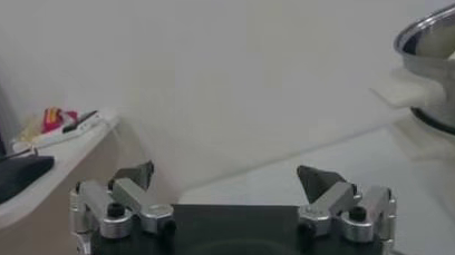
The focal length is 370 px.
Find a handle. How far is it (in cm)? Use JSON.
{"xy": [405, 89], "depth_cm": 35.1}
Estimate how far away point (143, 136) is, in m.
0.76
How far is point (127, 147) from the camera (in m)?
0.77
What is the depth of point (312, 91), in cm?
70.0
